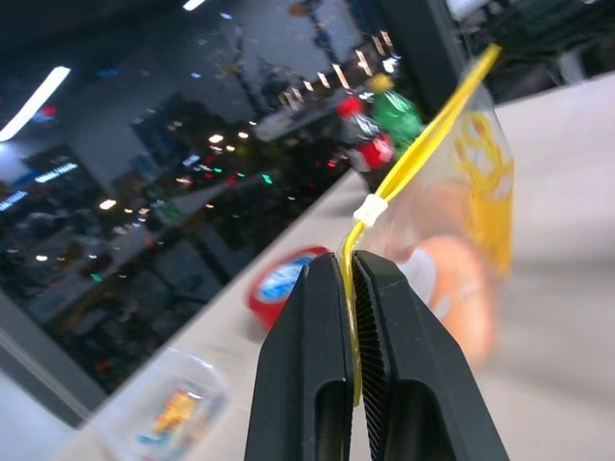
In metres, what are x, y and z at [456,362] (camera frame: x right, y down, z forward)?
(0.025, 0.022, 0.065)

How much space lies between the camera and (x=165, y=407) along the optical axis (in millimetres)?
364

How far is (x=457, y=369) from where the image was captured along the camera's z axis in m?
0.063

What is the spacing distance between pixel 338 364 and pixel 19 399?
2.376 ft

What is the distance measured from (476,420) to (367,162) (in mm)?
473

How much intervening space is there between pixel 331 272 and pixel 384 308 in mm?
16

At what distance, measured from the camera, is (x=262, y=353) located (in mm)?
68

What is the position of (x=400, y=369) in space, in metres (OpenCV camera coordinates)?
(0.015, 0.022, 0.061)

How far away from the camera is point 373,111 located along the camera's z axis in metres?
0.537

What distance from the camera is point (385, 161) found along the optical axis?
51.0cm

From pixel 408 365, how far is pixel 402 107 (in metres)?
0.525

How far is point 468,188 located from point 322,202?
518 millimetres

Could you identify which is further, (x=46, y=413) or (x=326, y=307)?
(x=46, y=413)

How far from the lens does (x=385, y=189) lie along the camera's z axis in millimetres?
113

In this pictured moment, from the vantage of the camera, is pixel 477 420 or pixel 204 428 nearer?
pixel 477 420

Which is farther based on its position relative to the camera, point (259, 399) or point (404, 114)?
point (404, 114)

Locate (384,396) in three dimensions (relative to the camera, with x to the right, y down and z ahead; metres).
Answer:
(0.012, 0.027, 0.062)

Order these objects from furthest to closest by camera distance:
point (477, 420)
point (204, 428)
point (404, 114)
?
point (404, 114)
point (204, 428)
point (477, 420)

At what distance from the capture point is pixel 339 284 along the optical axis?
0.080m

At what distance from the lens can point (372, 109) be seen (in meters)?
0.537

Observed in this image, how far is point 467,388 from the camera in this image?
2.40 inches

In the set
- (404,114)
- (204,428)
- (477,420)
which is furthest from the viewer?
(404,114)
